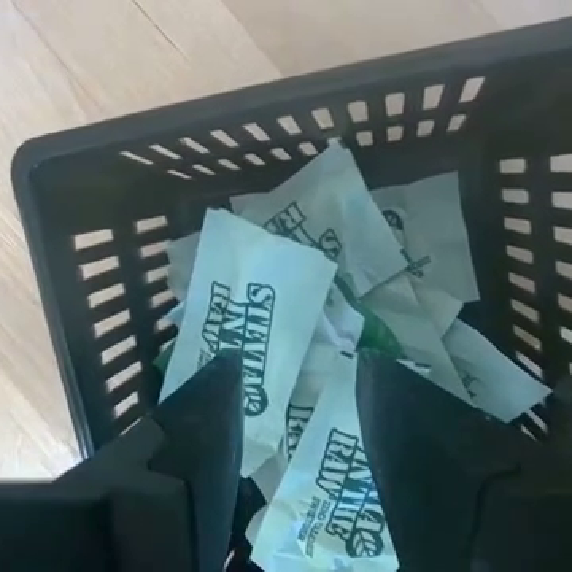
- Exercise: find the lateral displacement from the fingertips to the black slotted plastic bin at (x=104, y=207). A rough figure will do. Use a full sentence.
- I need to move sideways to line up with the black slotted plastic bin at (x=104, y=207), and the move is 46 mm to the left.
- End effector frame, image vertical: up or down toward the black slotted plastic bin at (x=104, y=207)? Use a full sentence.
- Seen from the hand camera, aiming at the black slotted plastic bin at (x=104, y=207) calls for a shift up.
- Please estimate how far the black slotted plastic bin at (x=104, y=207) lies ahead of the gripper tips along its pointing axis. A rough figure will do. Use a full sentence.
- Only counting the approach direction, the black slotted plastic bin at (x=104, y=207) is forward of the fingertip plane by 26 mm.
